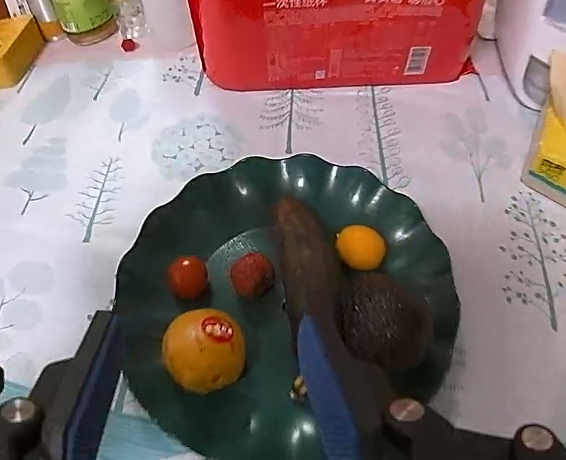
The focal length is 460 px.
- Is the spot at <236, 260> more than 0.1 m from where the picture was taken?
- yes
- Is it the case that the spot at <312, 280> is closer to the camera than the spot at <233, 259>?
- yes
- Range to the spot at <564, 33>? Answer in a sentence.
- The scene depth at the spot at <564, 33> is 0.338 m.
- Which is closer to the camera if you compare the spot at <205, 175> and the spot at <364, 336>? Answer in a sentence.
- Between the spot at <205, 175> and the spot at <364, 336>, the one more in the foreground is the spot at <364, 336>.
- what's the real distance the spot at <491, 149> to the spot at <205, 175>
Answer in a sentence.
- The direct distance between the spot at <491, 149> and the spot at <205, 175> works out to 0.274 m.
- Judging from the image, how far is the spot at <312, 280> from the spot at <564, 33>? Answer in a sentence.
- Going straight from the spot at <312, 280> to the spot at <564, 33> covers 0.324 m.
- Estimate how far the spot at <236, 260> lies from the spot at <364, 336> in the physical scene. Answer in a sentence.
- The vector from the spot at <364, 336> to the spot at <236, 260> has a length of 0.104 m.
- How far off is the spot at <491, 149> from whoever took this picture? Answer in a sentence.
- The z-distance from the camera to the spot at <491, 149> is 0.412 m.
